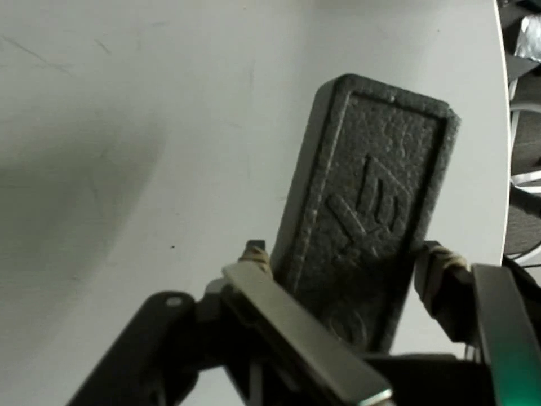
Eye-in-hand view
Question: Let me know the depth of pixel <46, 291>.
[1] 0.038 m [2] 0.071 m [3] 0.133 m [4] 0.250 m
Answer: [4]

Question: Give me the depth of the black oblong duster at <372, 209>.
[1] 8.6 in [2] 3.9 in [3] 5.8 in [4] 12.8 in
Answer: [3]

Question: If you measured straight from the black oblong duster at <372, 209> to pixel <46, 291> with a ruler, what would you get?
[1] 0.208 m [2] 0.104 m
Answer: [1]

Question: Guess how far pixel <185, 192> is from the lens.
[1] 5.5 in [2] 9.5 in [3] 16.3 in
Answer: [2]

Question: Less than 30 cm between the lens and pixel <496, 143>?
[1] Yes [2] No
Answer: [1]

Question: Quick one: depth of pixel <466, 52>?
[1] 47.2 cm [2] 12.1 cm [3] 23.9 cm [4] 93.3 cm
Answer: [3]

